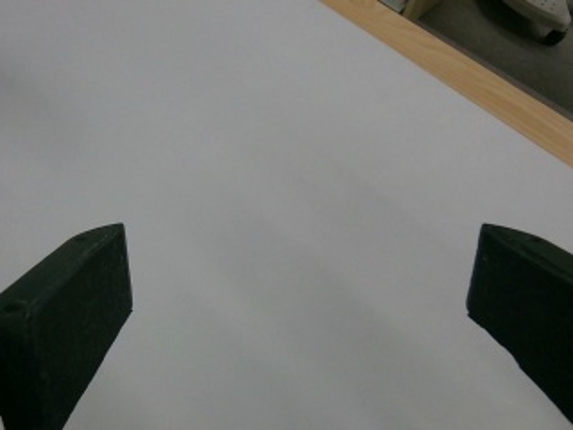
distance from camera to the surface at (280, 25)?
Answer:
About 35.1 cm.
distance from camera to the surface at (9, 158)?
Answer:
About 23.9 cm.
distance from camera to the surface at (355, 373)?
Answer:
About 21.4 cm.
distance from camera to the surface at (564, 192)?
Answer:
About 31.0 cm.
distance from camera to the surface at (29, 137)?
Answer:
About 24.9 cm.
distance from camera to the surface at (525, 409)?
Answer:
About 22.1 cm.
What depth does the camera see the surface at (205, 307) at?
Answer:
The camera is 21.6 cm from the surface at (205, 307).
